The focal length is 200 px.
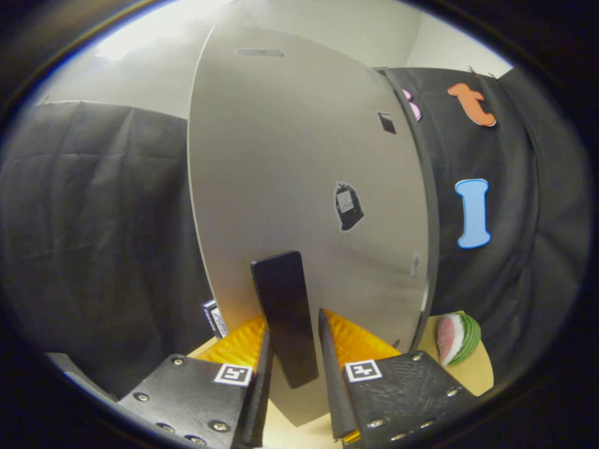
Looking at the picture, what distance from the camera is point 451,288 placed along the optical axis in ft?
2.42

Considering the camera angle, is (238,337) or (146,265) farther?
(146,265)

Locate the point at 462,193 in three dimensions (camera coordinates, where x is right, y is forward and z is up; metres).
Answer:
(0.700, 0.668, 0.165)

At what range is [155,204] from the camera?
2.478 ft

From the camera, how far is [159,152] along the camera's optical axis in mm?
765

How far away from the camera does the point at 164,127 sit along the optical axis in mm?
770

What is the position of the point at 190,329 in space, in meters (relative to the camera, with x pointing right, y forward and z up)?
(-0.554, 0.799, -0.605)

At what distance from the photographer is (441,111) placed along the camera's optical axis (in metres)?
0.61

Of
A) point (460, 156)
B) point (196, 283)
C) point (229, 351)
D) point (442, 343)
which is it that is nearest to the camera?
point (229, 351)

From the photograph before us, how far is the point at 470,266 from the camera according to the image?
678 mm

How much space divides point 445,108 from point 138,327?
1.78 meters

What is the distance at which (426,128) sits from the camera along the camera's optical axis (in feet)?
2.26

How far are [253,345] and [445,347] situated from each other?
28.58 inches

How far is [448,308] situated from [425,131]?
0.98 meters

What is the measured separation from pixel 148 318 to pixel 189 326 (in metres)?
0.23

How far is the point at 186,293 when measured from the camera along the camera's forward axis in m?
0.83

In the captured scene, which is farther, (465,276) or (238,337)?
(465,276)
